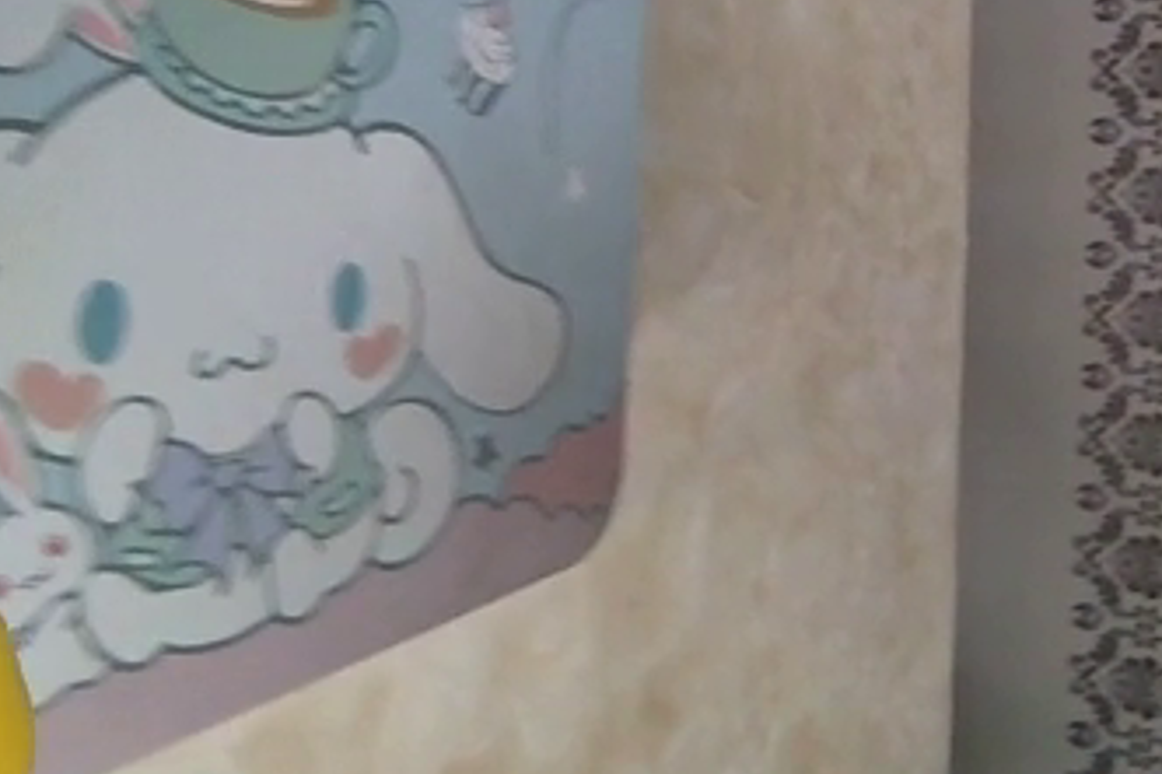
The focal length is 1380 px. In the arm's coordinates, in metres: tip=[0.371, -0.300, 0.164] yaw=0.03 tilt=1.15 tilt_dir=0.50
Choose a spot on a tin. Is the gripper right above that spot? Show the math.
Tin: pixel (117, 36)
Going straight down, the gripper lands at: (4, 546)
Gap right in the picture ≈ 0.012 m
Gap up in the picture ≈ 0.048 m
Picture right, in the arm's axes = (cos(yaw), sin(yaw)) = (cos(0.03), sin(0.03)) = (1.000, 0.030)
Picture up, in the arm's axes = (-sin(yaw), cos(yaw)) = (-0.030, 1.000)
Move = gap right × picture right + gap up × picture up = 0.012 × (1.000, 0.030) + 0.048 × (-0.030, 1.000) = (0.011, 0.048) m
Goal = tip + move = (0.371, -0.300) + (0.011, 0.048) = (0.382, -0.252) m
Length of the move = √(0.011² + 0.048²) = 0.049 m
Lined up (within 0.02 m)? 0.049 ≥ 0.02, so no
